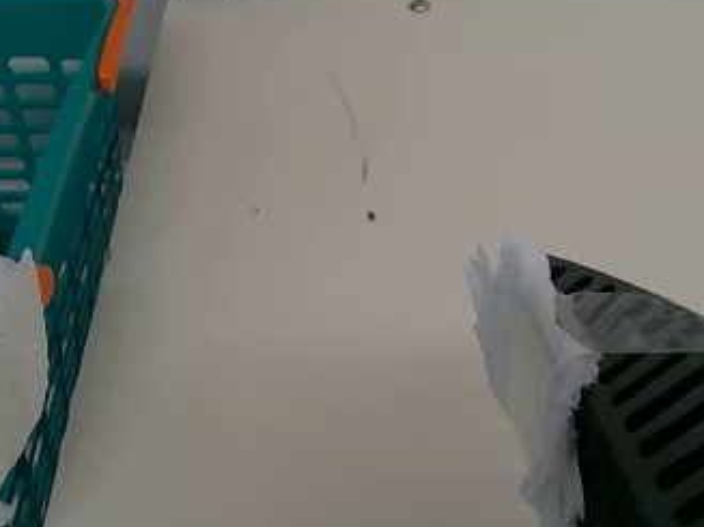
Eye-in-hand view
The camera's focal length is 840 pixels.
Q: Does the surface at column 259, row 338 lie farther from the camera than the surface at column 369, row 121? Reply YES or NO.
A: NO.
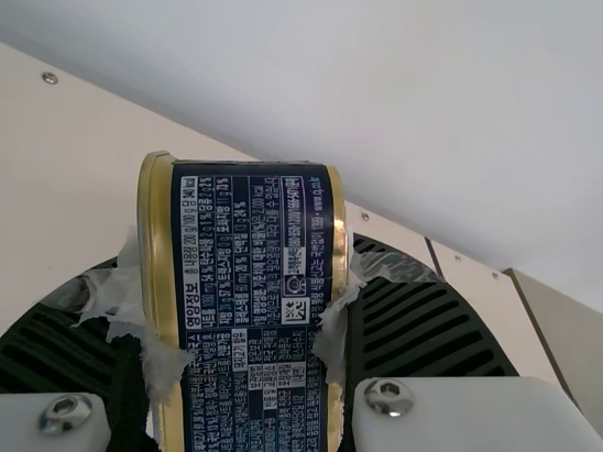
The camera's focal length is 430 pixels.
Q: Does the surface at column 183, row 6 lie farther from the camera than the surface at column 459, row 169? Reply YES or NO.
A: NO.
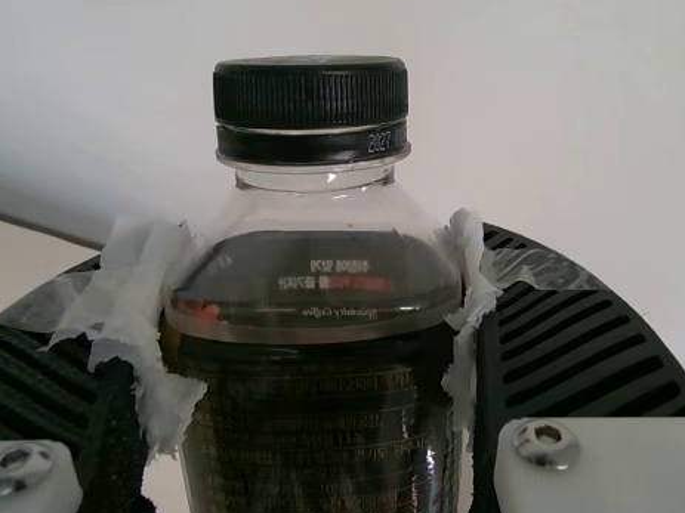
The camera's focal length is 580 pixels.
Q: Does the surface at column 366, row 386 lie farther from the camera than the surface at column 675, row 158? Reply YES or NO.
A: NO.
